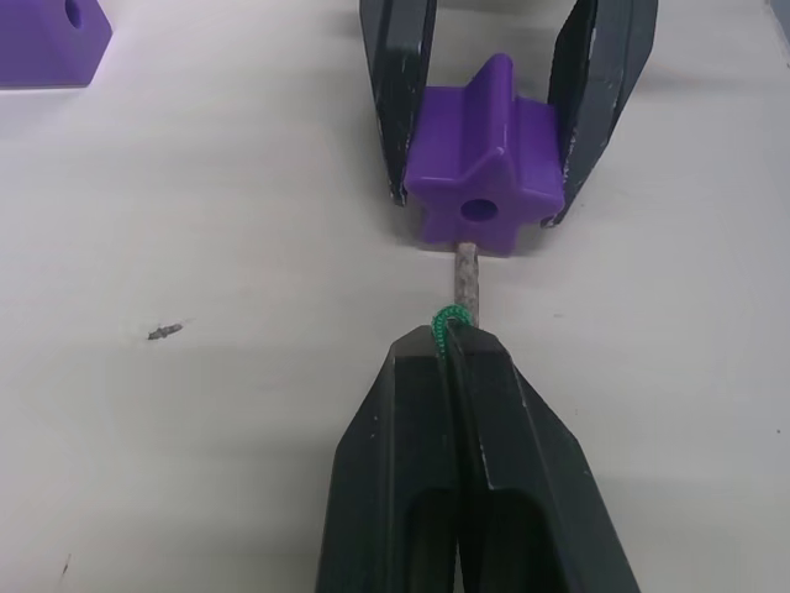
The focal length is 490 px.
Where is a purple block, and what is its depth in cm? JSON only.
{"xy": [484, 172], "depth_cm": 8.9}
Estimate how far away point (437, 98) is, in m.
0.104
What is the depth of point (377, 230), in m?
0.116
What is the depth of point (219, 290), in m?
0.110
